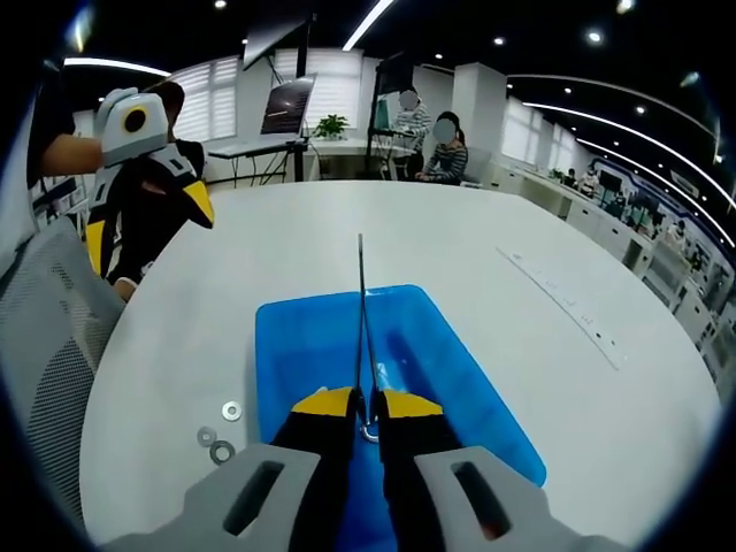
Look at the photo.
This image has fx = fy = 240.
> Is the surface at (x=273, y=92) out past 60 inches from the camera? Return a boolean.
false
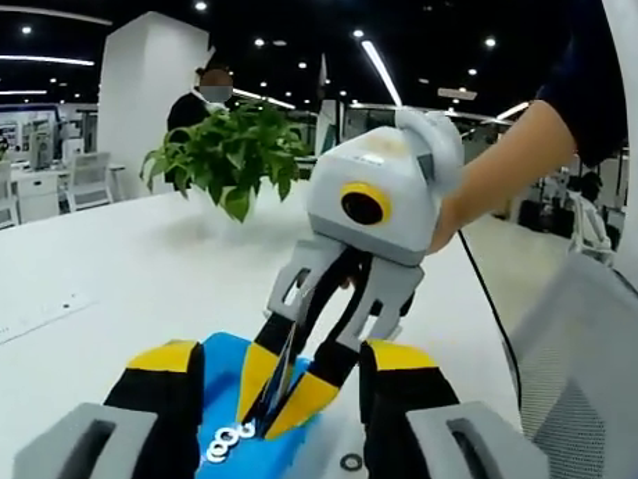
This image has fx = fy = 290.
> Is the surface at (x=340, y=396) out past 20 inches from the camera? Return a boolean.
false
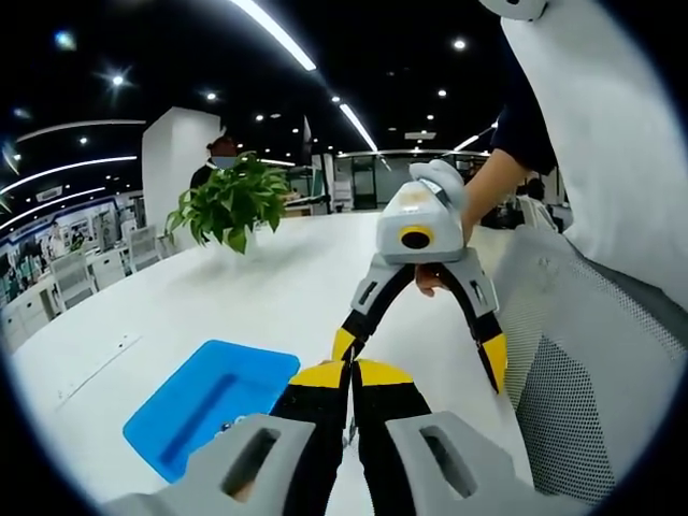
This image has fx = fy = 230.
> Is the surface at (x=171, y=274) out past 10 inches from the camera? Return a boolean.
true
